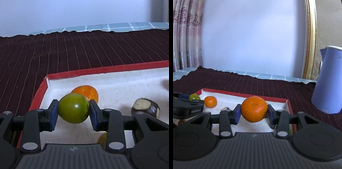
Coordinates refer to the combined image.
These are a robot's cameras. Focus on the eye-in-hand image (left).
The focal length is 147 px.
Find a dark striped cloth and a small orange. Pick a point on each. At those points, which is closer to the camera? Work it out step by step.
Dark striped cloth: at (36, 59), depth ≈ 39.8 cm
Small orange: at (87, 91), depth ≈ 21.1 cm
Depths: 21.1 < 39.8
Closer: small orange
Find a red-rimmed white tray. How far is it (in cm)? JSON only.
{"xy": [94, 72], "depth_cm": 25.4}
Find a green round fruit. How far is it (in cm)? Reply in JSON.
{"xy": [74, 108], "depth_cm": 13.1}
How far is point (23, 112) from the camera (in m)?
0.235
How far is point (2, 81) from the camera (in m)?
0.329
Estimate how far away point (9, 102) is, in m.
0.262
